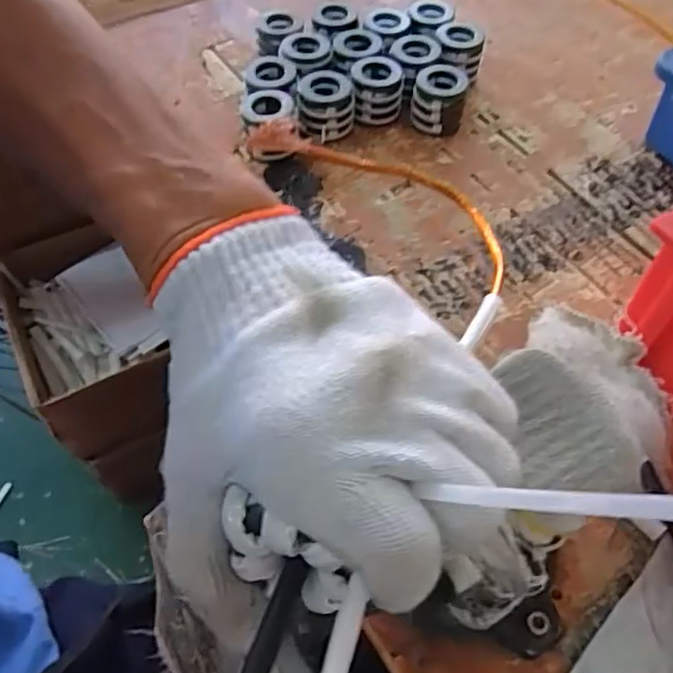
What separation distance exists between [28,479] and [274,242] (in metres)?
1.205

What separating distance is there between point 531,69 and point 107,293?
2.529ft

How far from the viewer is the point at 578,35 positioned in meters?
0.702

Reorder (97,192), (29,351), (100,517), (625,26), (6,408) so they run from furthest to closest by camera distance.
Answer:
(6,408), (100,517), (29,351), (625,26), (97,192)

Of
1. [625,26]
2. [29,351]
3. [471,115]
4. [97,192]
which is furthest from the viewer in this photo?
[29,351]

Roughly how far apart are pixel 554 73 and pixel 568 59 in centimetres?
3.3

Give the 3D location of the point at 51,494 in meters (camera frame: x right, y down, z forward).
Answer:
(-0.555, 0.309, 1.228)

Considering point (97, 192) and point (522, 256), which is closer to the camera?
point (97, 192)

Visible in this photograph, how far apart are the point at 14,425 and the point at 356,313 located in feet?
4.298

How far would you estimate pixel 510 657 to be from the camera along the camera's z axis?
33.4 cm

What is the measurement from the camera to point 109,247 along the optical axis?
44.10 inches

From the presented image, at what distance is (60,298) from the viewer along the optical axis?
1096mm

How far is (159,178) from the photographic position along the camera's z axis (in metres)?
0.236

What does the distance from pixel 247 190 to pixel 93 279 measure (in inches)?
37.42

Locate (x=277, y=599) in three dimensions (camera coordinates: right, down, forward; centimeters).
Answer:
(-1.9, 8.5, 20.3)

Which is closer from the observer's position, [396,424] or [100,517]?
[396,424]

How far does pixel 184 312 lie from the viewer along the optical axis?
0.761 feet

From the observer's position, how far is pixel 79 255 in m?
1.111

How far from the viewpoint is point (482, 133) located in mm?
596

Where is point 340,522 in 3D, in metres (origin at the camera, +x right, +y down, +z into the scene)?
(0.001, 0.053, 0.178)

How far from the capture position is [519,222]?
20.68 inches

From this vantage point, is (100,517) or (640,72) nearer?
(640,72)
